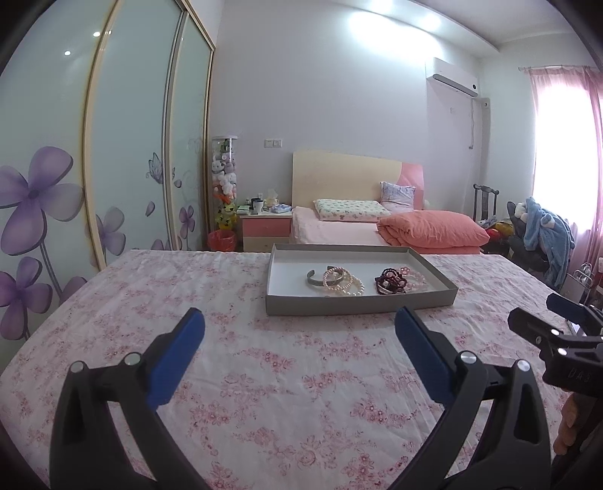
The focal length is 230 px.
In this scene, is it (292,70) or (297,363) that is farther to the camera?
(292,70)

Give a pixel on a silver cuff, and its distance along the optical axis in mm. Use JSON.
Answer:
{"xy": [314, 278], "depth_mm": 430}

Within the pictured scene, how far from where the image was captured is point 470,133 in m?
2.228

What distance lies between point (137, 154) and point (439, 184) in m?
3.022

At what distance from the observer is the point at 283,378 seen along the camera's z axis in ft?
0.715

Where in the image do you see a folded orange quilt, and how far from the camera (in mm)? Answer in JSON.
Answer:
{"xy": [433, 230], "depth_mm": 1228}

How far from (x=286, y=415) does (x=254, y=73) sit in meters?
2.590

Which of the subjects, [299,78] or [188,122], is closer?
[188,122]

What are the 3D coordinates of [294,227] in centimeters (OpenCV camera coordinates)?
(-5.3, -15.6, 192.4)

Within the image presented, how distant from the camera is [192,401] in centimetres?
17.3

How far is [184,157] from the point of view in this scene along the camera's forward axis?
5.212 ft

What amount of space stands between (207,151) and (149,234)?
1.259 m

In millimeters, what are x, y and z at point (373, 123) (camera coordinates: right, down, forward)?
(776, -1307, 2150)

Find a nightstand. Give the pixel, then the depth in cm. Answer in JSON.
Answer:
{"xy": [266, 226], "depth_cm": 206.3}

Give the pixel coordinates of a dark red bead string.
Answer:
[390,282]

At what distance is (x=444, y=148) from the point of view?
2289mm

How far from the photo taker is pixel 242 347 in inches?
10.20

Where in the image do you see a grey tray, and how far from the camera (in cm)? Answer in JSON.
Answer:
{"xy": [358, 304], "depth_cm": 32.2}

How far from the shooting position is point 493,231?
5.773 feet

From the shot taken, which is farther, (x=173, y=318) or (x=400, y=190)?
(x=400, y=190)

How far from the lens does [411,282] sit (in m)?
0.391

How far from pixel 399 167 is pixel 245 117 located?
170.6 centimetres
